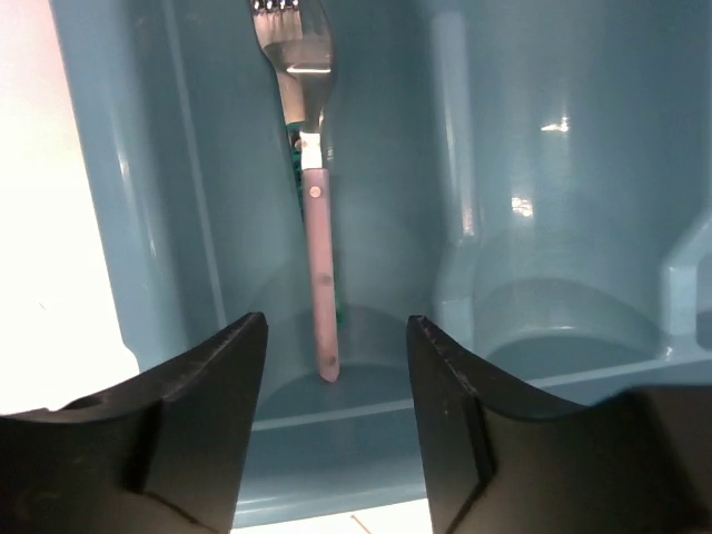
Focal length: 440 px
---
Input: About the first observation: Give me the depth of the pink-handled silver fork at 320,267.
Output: ~23.2 cm.
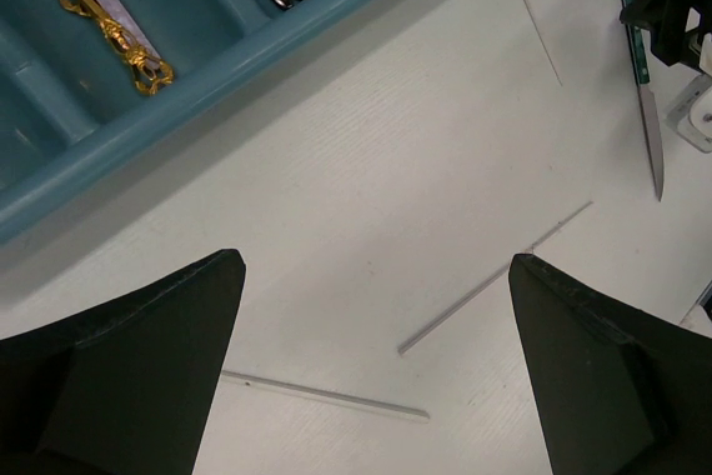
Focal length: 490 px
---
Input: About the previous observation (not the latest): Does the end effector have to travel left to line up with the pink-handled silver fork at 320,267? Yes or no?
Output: Yes.
